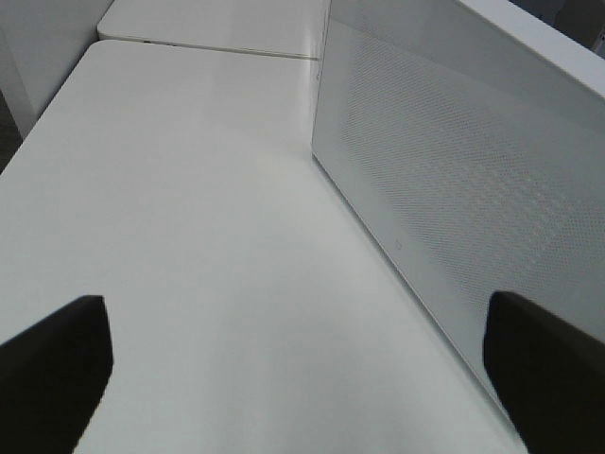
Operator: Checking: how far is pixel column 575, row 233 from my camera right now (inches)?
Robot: 10 in
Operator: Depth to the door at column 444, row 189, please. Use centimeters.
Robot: 35 cm
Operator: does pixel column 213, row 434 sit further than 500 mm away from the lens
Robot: no
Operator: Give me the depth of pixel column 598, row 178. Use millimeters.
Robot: 236 mm
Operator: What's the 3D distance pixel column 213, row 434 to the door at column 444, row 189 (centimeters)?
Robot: 24 cm
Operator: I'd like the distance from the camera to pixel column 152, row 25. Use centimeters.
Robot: 72 cm
